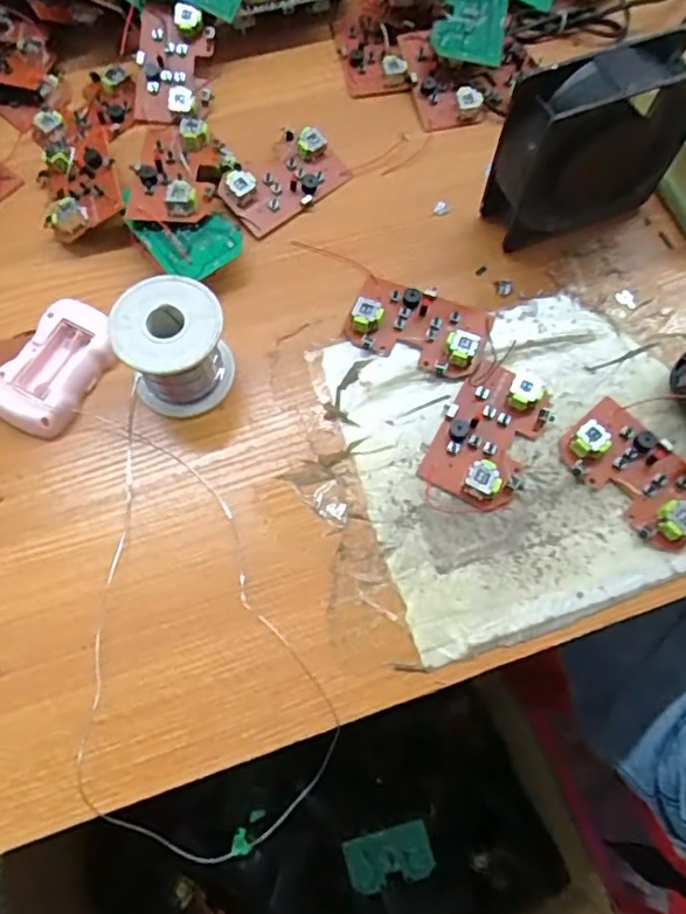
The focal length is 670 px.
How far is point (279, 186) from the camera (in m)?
0.483
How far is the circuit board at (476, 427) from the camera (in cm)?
41.0
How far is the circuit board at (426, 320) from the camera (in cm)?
44.3
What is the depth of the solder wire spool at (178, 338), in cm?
40.2
